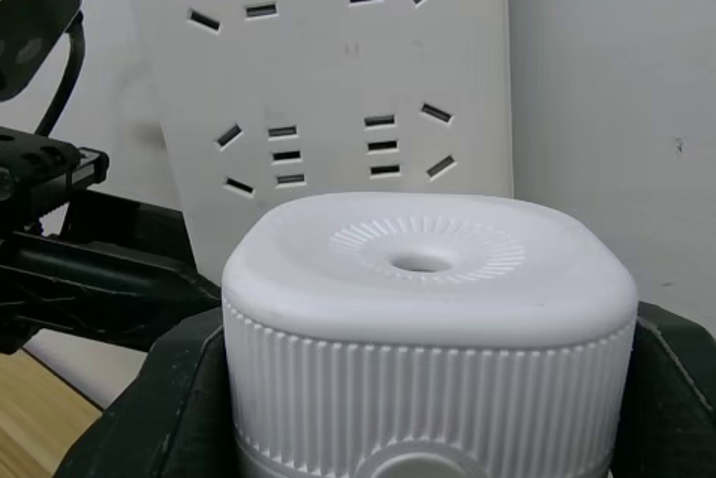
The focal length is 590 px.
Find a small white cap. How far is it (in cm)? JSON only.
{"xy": [429, 345], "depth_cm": 6.5}
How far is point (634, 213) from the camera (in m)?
0.16
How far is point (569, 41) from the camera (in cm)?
15.1
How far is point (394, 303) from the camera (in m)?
0.07
